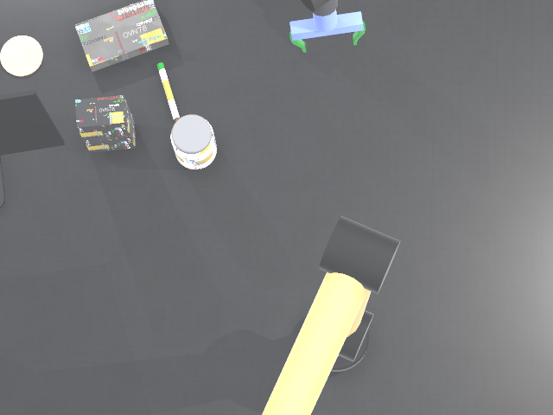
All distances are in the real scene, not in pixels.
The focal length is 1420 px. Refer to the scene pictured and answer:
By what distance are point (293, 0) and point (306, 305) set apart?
0.66 m

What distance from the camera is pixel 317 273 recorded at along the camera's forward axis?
113.25 inches

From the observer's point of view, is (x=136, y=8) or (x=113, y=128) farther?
(x=136, y=8)

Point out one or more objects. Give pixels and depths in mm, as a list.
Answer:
- coaster (22, 55): 2998 mm
- jar (193, 142): 2822 mm

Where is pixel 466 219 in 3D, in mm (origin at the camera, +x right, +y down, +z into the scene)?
(388, 24, 2897)

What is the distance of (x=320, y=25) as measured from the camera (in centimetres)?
257.3

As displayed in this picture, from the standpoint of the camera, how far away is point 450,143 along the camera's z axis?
293.6 cm

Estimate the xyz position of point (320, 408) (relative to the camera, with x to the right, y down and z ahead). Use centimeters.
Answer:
(8.8, 39.9, 281.1)

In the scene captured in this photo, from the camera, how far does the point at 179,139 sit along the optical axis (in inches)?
111.18

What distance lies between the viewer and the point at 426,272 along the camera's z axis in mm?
2872

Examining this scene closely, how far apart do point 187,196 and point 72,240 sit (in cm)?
25.4

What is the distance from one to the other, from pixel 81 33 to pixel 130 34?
10.2 cm

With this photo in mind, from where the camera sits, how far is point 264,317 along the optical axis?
2.86m

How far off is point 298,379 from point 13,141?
30.85 inches

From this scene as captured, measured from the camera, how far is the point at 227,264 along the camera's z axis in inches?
113.59

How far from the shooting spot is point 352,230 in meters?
2.35
